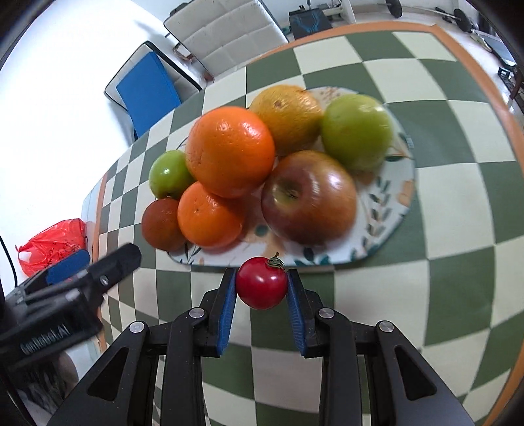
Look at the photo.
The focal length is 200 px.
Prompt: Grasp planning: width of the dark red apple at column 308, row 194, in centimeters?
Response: 6.7

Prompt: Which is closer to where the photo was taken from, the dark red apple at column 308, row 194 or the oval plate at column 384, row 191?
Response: dark red apple

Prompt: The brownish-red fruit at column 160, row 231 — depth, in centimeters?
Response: 20.1

